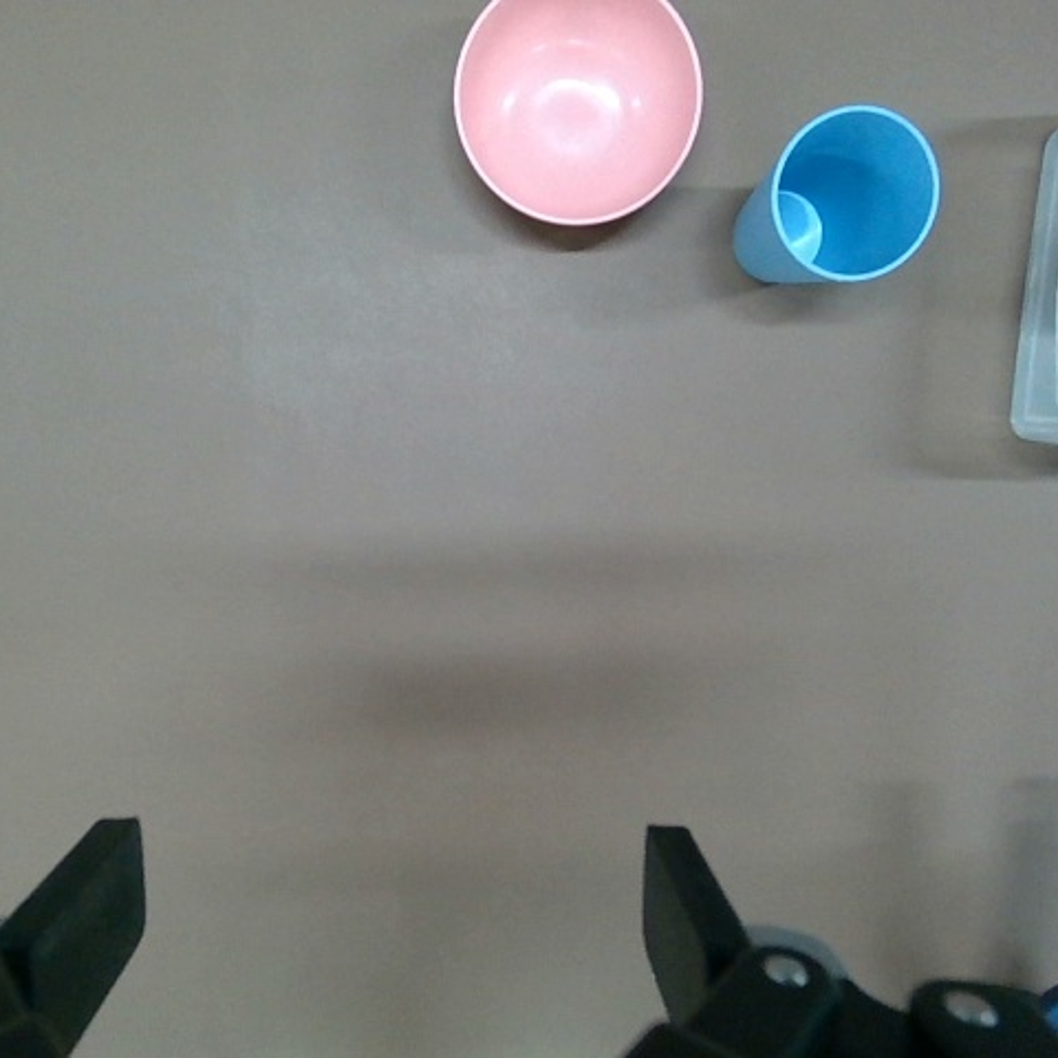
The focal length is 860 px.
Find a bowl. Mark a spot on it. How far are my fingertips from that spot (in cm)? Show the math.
Where the fingertips would meet: at (401, 842), depth ≈ 16.4 cm
Bowl: at (576, 93), depth ≈ 50.0 cm
Forward = object depth - fingertip depth = 50.0 - 16.4 = 33.6 cm
Right of the fingertips ≈ 8.1 cm
Down from the fingertips ≈ -31.8 cm
Straight-line distance = √(forward² + right² + down²) = √(33.6² + 8.1² + (-31.8)²) = 47.0 cm
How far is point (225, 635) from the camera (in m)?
0.561
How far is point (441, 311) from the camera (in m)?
0.530
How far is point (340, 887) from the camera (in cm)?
58.7
